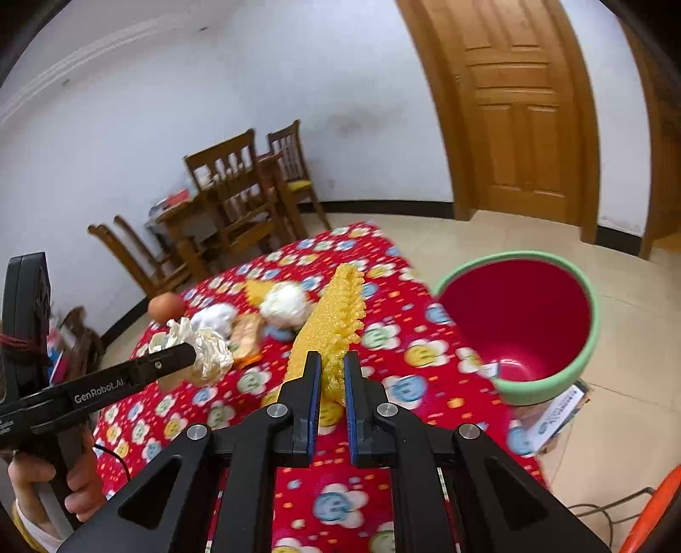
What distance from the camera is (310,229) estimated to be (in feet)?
7.23

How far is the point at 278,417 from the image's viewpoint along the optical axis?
7.2 cm

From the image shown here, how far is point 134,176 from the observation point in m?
1.72

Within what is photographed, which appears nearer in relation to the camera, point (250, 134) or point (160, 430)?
point (160, 430)

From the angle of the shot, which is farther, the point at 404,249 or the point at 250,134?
the point at 404,249

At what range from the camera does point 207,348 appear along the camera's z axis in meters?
0.18

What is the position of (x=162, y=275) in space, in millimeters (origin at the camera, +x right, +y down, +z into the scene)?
(-1295, -119, 1679)

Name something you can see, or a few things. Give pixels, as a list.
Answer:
- yellow foam fruit net (332,323)

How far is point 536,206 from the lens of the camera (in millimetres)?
1266

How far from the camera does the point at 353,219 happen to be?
2.11 metres

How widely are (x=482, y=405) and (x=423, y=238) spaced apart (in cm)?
150.7

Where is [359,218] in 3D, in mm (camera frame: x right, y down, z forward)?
(201, -592, 2096)

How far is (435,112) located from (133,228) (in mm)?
2560

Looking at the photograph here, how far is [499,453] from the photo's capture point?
2.05 inches

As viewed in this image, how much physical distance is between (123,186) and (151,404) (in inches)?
95.48

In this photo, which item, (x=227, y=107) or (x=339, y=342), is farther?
(x=227, y=107)

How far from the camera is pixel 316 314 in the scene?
0.15 metres

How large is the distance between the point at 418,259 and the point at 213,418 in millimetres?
1332
